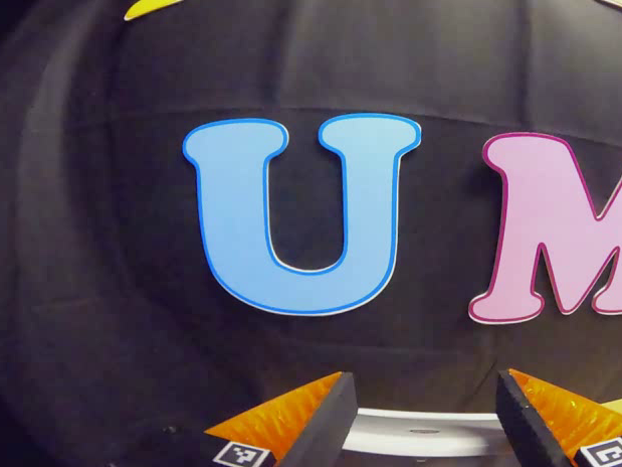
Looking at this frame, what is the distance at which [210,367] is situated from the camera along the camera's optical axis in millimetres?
587

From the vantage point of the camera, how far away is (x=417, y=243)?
0.403m

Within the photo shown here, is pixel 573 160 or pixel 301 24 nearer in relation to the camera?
pixel 573 160

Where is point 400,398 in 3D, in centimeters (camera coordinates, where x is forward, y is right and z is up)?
(49.4, 13.6, -33.8)

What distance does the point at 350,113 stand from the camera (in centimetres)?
38.4

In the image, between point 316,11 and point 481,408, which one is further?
point 481,408

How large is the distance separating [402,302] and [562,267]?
24.3cm

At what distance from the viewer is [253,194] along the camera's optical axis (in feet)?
1.426

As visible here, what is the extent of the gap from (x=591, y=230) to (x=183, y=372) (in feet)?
2.704

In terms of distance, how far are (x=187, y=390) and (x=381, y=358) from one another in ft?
1.581

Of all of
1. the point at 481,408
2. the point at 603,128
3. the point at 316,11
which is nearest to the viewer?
the point at 603,128

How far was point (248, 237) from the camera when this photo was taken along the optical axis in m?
0.452

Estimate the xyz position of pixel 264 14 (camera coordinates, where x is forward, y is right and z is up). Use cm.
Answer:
(38.0, -10.9, 36.2)

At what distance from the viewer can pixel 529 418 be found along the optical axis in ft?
0.250

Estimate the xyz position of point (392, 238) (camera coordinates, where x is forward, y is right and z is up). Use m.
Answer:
(0.406, 0.105, -0.007)

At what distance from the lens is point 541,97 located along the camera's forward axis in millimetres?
303

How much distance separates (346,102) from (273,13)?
0.702ft

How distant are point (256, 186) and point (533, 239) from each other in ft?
1.261

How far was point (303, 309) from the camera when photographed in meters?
0.469

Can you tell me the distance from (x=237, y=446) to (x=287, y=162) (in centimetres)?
38.4

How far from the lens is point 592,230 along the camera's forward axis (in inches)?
12.52

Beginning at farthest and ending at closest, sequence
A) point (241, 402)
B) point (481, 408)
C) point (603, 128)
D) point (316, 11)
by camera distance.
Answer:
point (241, 402) → point (481, 408) → point (316, 11) → point (603, 128)
